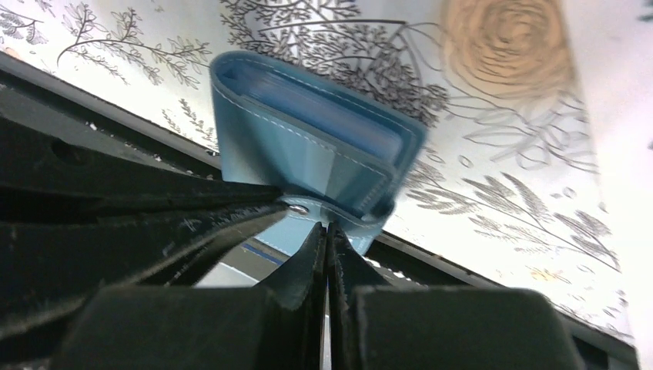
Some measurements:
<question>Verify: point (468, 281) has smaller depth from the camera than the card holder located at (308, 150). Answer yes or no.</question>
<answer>No.</answer>
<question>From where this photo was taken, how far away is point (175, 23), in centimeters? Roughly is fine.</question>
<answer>It's about 12 centimeters away.</answer>
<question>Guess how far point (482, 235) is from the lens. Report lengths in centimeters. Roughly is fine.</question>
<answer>14 centimeters from the camera.</answer>
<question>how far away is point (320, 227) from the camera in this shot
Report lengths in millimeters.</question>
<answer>The depth is 139 millimeters.</answer>
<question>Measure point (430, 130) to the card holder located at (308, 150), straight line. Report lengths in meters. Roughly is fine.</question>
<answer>Roughly 0.04 meters.</answer>
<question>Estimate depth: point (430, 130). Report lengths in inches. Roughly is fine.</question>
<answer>I'd estimate 4 inches.</answer>
